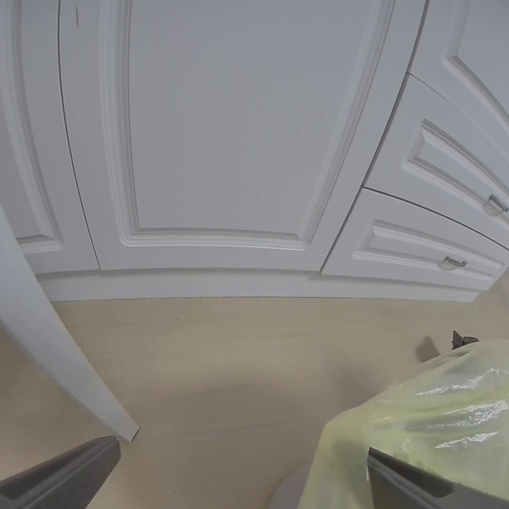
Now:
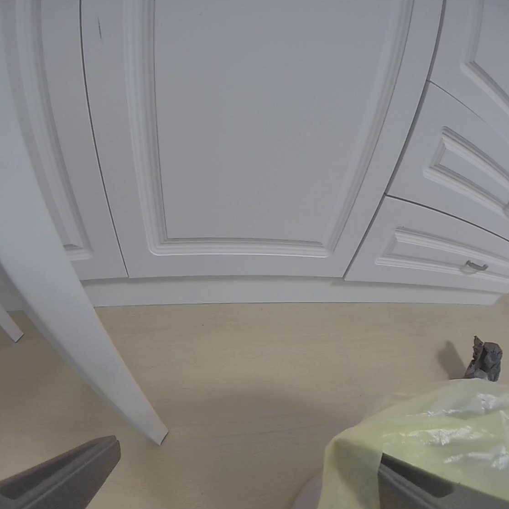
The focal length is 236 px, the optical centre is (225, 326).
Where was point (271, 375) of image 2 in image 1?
[246, 370]
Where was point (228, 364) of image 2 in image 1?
[202, 359]
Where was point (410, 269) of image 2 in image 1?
[388, 264]
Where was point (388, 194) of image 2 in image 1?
[365, 187]
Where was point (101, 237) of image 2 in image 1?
[72, 228]
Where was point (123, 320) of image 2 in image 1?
[96, 315]
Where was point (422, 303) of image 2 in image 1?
[400, 298]
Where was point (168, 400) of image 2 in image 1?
[140, 396]
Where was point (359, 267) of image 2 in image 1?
[336, 260]
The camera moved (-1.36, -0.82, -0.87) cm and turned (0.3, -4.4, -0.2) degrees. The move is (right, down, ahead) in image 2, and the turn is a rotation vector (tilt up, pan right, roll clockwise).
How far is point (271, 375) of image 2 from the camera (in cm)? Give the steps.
Same point in image 1: (246, 370)
Lens distortion: small
Corrected for the turn = (246, 370) rotated by (-0.3, 4.4, 0.2) degrees = (264, 372)
Disparity in x = 264 - 271 = -7 px, too small to triangulate
Depth ≈ 39.5 cm
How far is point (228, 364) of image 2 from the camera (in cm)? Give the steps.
Same point in image 1: (202, 359)
Lens distortion: small
Corrected for the turn = (202, 359) rotated by (-0.3, 4.4, 0.2) degrees = (220, 360)
Disparity in x = 220 - 228 = -8 px, too small to triangulate
Depth ≈ 40.3 cm
